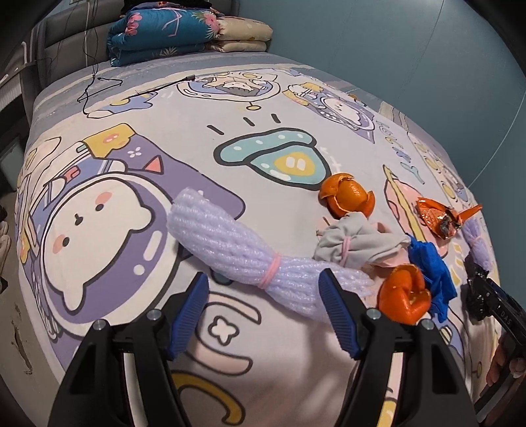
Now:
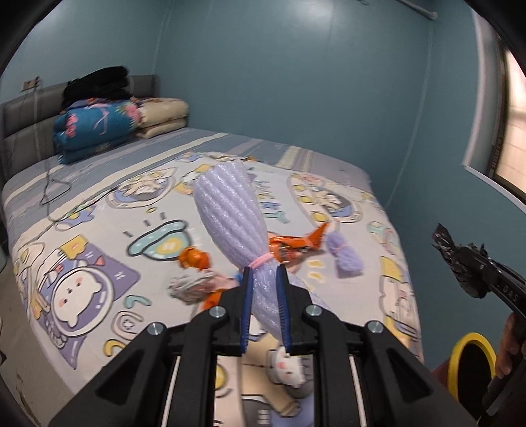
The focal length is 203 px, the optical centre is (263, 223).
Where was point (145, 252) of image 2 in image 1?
[252, 163]
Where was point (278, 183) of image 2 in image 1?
[400, 133]
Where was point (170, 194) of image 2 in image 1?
[278, 97]
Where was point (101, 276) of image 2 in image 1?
[153, 194]
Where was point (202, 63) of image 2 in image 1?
out of view
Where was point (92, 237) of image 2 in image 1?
[145, 128]
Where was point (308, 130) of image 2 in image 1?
[403, 92]
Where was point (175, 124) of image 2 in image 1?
[256, 45]
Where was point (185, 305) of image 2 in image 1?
hidden
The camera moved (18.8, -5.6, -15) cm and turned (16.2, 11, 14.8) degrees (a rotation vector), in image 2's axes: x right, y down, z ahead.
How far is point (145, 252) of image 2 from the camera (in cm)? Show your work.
Same point in image 1: (252, 163)
Lens distortion: too large to triangulate
Depth by eye ≈ 37.8 cm
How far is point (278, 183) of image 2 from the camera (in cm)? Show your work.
Same point in image 1: (400, 133)
Lens distortion: too large to triangulate
Depth by eye ≈ 74.0 cm
